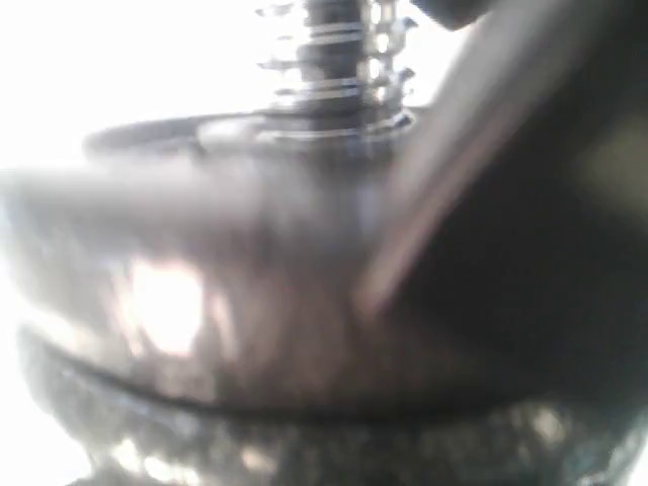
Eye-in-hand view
[INFO] the spot at x=106, y=68 depth value: 19 cm.
